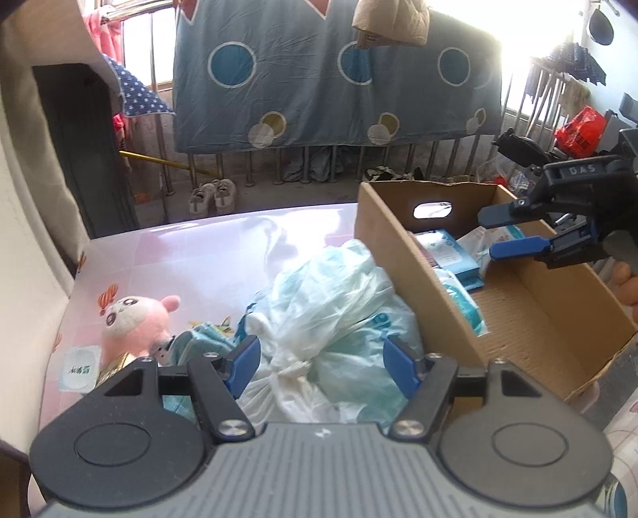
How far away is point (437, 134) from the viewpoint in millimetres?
1400

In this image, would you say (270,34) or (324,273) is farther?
(270,34)

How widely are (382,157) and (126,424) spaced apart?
165.1cm

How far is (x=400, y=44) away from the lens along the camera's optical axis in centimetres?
98.3

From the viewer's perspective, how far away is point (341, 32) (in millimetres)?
996

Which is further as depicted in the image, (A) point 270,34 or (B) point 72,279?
(A) point 270,34

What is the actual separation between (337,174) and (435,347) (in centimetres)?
143.3

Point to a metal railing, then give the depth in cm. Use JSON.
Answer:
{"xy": [247, 163], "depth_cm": 142.6}

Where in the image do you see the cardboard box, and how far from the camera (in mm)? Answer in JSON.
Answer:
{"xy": [403, 255], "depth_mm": 318}

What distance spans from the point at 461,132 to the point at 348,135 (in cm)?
65.2

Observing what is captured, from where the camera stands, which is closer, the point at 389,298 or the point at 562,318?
the point at 389,298

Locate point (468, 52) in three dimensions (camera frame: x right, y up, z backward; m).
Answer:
(0.741, 1.130, -1.078)

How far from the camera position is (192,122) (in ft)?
3.725

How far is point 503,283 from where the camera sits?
0.437 metres

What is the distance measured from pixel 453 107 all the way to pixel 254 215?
1353 mm

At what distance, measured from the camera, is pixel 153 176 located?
1283 mm

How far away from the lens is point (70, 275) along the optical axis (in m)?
0.401

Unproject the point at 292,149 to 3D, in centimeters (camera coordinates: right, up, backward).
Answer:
(-15.5, 62.7, -142.3)

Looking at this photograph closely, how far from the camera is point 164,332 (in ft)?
1.035
